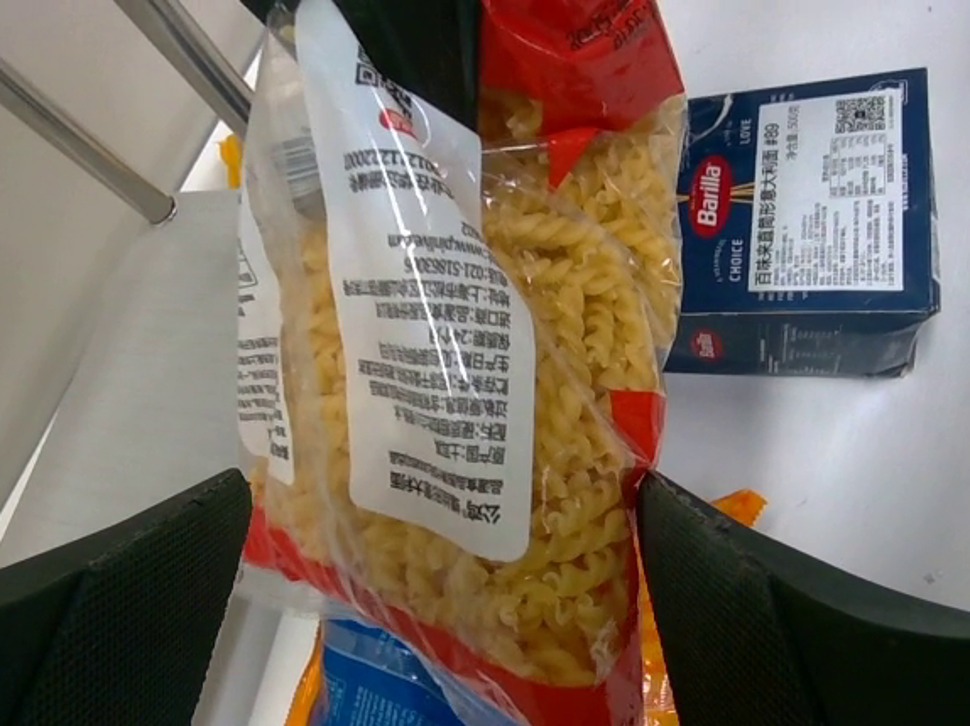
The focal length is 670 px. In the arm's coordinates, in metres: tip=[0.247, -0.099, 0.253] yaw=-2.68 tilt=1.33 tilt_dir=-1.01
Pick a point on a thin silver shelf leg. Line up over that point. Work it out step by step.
Thin silver shelf leg: pixel (43, 119)
Where the gripper would land: (437, 485)
Gap right in the image ≈ -0.319 m
Gap up in the image ≈ 0.307 m
Image right, in the arm's axes = (cos(yaw), sin(yaw)) = (cos(-2.68), sin(-2.68)) = (-0.895, -0.445)
Image up, in the arm's axes = (-sin(yaw), cos(yaw)) = (0.445, -0.895)
Move = gap right × image right + gap up × image up = -0.319 × (-0.895, -0.445) + 0.307 × (0.445, -0.895) = (0.422, -0.133) m
Goal = tip + move = (0.247, -0.099) + (0.422, -0.133) = (0.669, -0.232) m
Distance to move = √(0.422² + (-0.133)²) = 0.442 m
Lined up already (within 0.02 m)? 0.442 ≥ 0.02, so no
